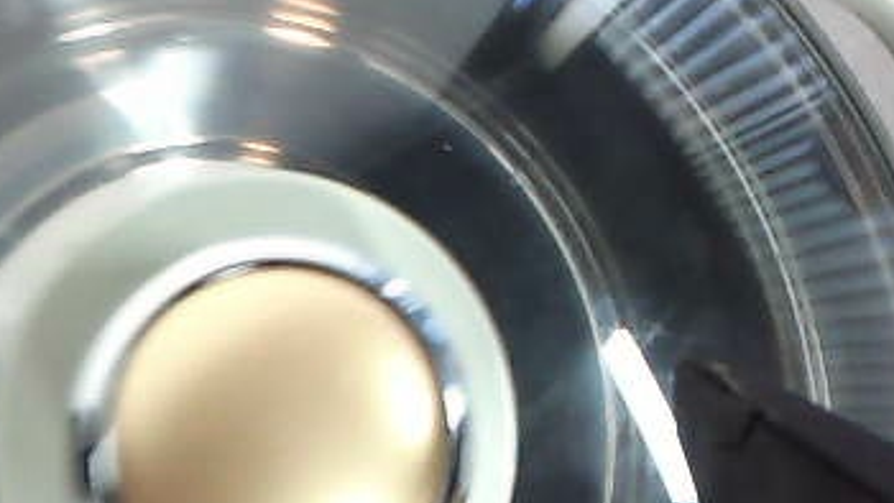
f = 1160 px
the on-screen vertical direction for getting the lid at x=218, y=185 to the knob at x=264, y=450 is down
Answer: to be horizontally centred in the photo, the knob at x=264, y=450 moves right.
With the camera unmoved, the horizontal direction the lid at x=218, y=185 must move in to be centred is right.
